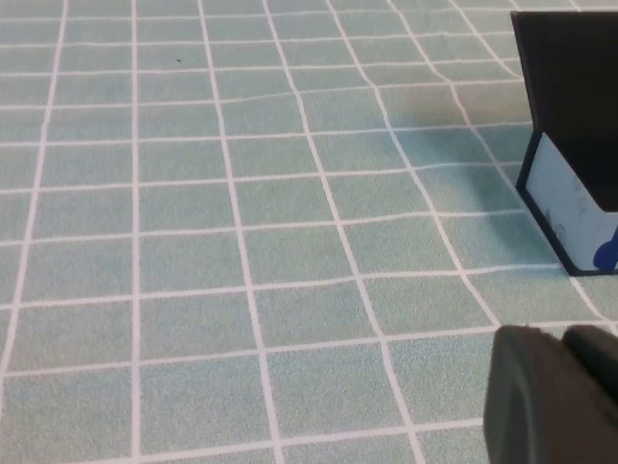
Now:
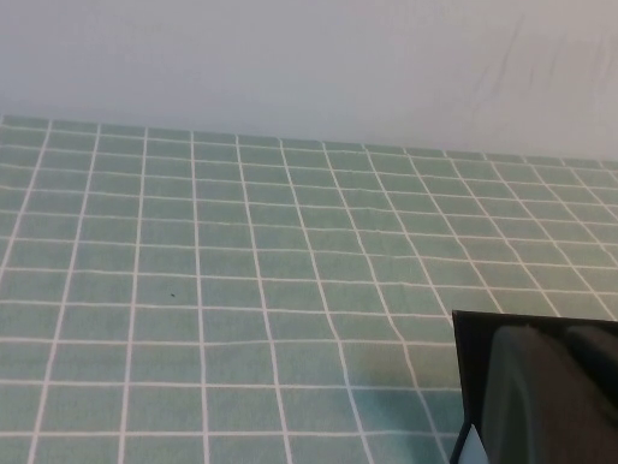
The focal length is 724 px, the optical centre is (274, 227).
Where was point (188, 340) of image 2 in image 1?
[201, 99]
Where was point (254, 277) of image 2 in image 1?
[270, 39]
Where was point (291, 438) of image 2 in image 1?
[329, 178]
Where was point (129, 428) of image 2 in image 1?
[142, 179]
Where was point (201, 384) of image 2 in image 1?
[220, 136]
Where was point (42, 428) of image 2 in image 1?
[43, 184]
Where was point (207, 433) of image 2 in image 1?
[232, 179]
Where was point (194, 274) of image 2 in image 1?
[201, 41]
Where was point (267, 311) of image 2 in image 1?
[289, 69]
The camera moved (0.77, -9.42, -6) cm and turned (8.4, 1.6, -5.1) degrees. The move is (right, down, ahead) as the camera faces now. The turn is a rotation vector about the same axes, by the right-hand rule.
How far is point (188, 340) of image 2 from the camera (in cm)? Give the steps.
Match in image 1: (201, 99)
Lens distortion: small
With the camera's turn undone = (201, 99) rotated by (-8.4, -1.6, 5.1) degrees = (189, 199)
Shift in y = 199 - 340 = -141 px
Pixels from centre = 199 - 227 = -28 px
Depth = (focal length * move down - pixels from centre * move ahead) / shift = (724 * (-9.42) - (-28) * (-6)) / (-141) = (-6820.08 - 168) / (-141) = -6988.08 / (-141) = 49.6 cm
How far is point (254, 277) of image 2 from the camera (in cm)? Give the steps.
Match in image 1: (270, 39)
Lens distortion: small
With the camera's turn undone = (270, 39) rotated by (-8.4, -1.6, 5.1) degrees = (262, 148)
Shift in y = 148 - 277 = -129 px
Pixels from centre = 148 - 227 = -79 px
Depth = (focal length * move down - pixels from centre * move ahead) / shift = (724 * (-9.42) - (-79) * (-6)) / (-129) = (-6820.08 - 474) / (-129) = -7294.08 / (-129) = 56.5 cm
